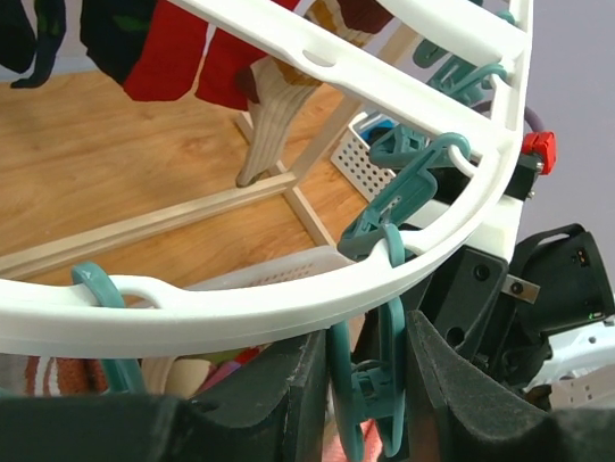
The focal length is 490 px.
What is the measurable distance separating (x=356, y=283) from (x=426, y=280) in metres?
0.130

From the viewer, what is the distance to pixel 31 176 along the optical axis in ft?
1.954

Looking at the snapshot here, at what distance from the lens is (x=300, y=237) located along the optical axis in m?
0.729

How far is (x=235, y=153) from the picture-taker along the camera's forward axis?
0.760 m

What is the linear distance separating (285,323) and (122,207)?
57.1cm

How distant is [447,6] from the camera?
0.205 meters

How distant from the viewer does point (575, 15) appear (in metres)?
0.713

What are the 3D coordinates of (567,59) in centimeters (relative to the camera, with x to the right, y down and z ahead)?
(41.3, -27.3, 74.1)

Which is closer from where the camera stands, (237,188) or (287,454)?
(287,454)

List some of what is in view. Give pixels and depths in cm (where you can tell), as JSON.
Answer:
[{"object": "hanger", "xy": [219, 303]}, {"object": "teal clothespin", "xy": [370, 392], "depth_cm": 12.5}]

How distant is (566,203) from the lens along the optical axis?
817 mm

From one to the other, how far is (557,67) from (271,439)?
2.808 ft

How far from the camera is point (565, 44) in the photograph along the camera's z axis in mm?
737

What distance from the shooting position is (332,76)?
157mm

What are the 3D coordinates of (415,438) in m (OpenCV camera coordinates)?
(0.022, 0.041, 0.094)

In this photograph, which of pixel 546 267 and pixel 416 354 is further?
pixel 546 267

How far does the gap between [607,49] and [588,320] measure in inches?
23.83

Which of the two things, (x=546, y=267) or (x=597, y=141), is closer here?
(x=546, y=267)
